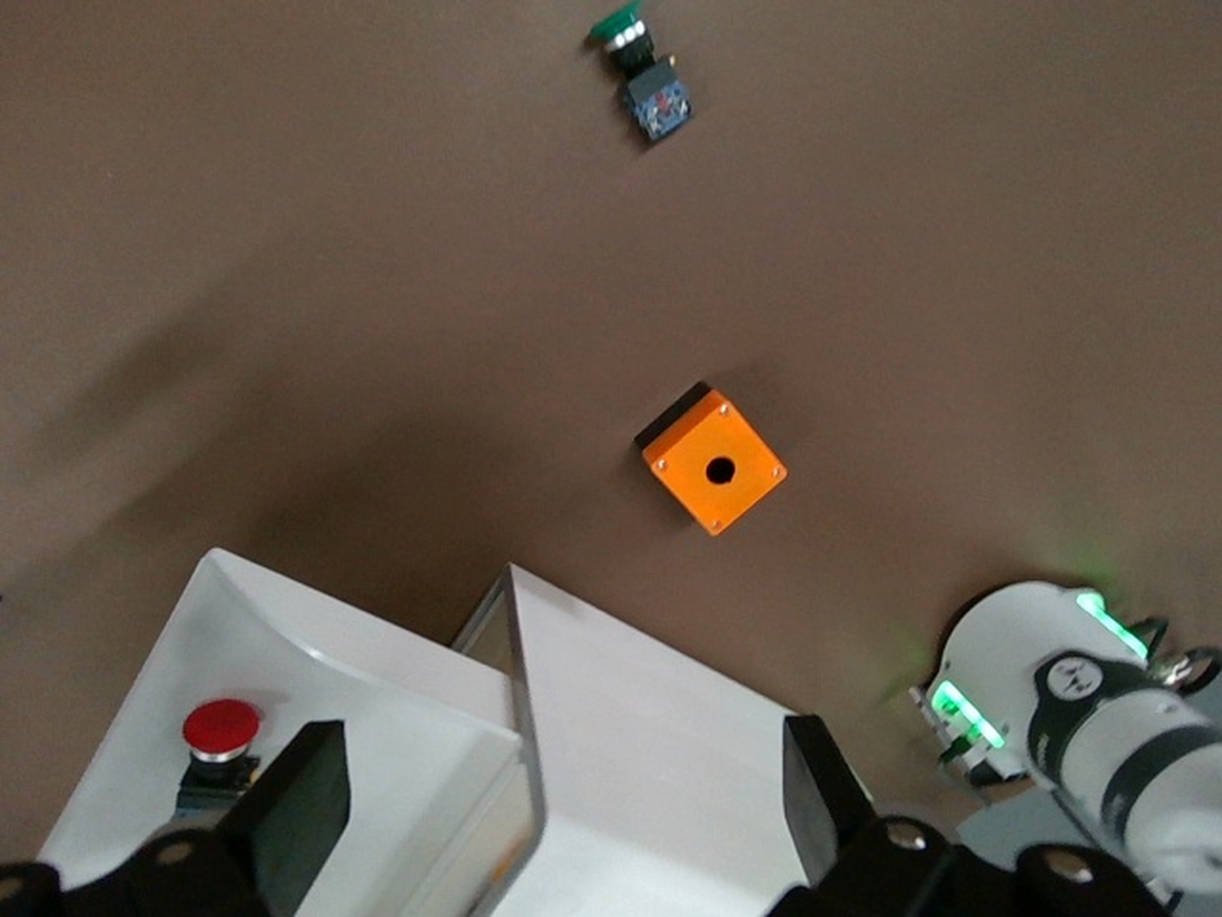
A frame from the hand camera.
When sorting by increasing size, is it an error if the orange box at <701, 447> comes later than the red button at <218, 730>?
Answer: no
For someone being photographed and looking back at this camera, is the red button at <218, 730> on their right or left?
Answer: right
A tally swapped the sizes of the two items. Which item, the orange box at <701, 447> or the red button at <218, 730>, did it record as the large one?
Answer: the red button
